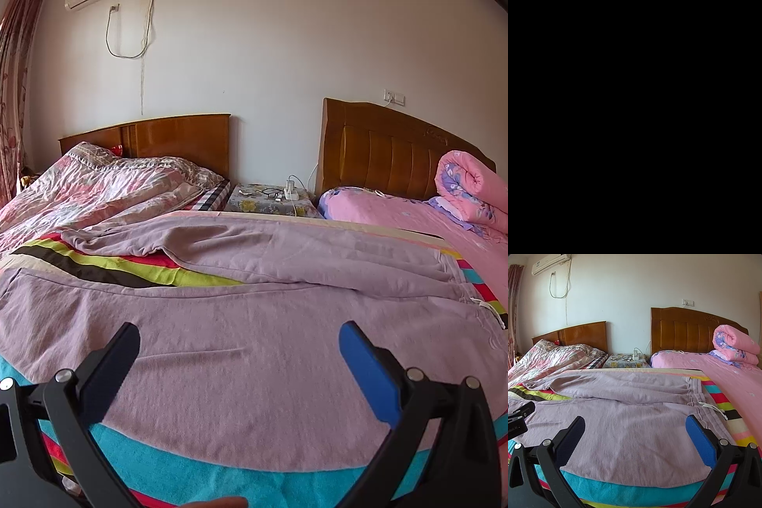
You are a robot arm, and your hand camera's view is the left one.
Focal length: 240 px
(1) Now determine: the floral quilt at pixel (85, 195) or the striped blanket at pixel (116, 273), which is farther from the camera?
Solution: The floral quilt, I'd say.
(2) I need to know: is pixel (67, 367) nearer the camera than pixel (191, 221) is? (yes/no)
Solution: Yes.
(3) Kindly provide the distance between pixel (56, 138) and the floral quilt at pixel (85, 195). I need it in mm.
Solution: Approximately 1037 millimetres.
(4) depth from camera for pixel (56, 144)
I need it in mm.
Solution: I'd estimate 1450 millimetres.
